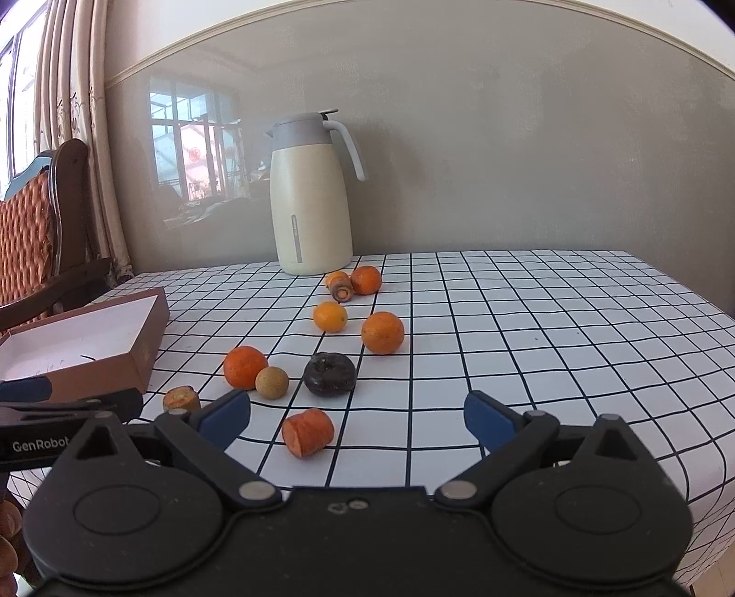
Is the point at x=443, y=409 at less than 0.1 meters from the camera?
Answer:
No
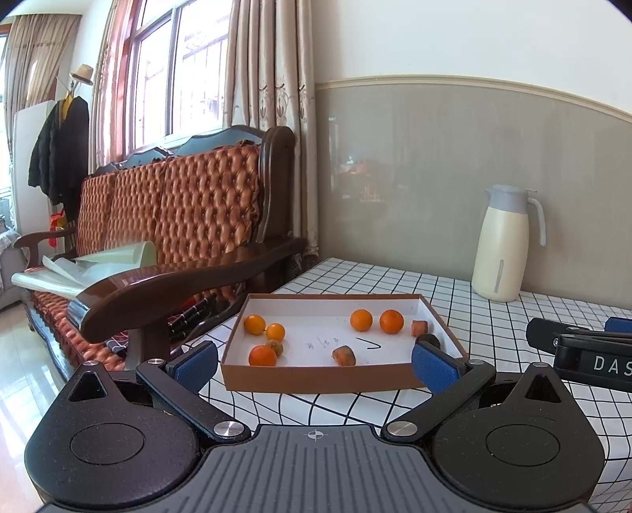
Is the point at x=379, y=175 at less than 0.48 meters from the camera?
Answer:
No
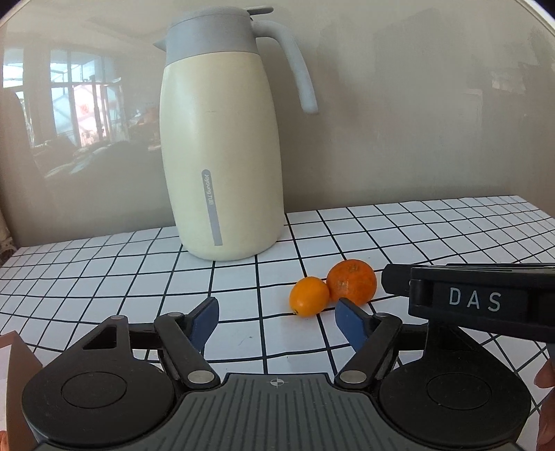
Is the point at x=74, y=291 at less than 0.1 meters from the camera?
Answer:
No
